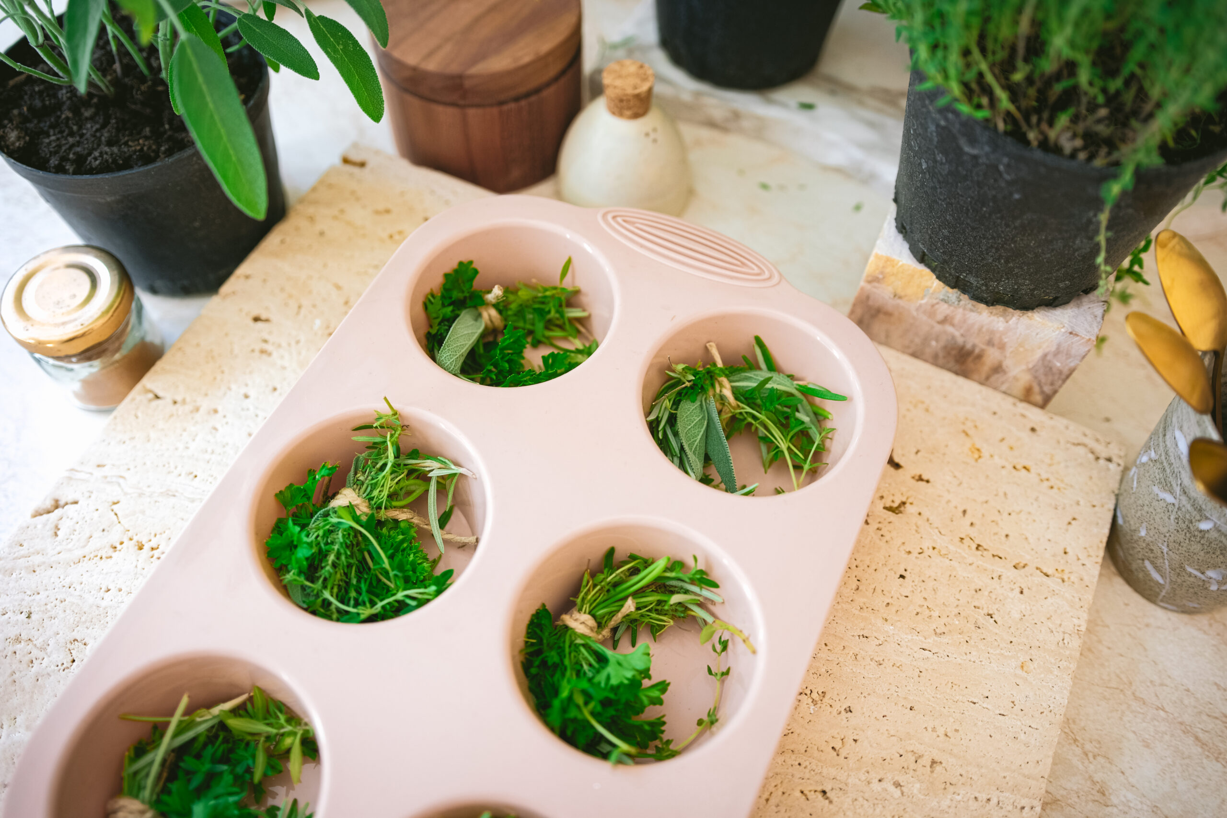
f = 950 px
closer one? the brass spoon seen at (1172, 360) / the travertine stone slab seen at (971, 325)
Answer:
brass spoon
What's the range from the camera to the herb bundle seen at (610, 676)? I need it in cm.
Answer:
28.8
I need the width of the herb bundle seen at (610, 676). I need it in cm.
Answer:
6.7
